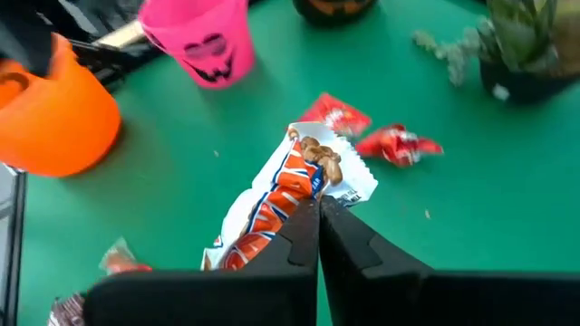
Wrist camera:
> Okay, the point at (388, 251) versus the point at (67, 182): which one's closer to the camera?
point at (388, 251)
> Okay, the point at (328, 104) versus the point at (142, 99): which one's closer to the camera?
point at (328, 104)
> Okay, the point at (401, 160) versus the point at (180, 92): which one's closer to the camera?
point at (401, 160)
> What's the camera's distance to the point at (213, 71), in mm? Roughly is fine.
424
> Based on this photo, what's the distance between the point at (142, 99) and the point at (67, 182), in mm? Roughly is fine.
169
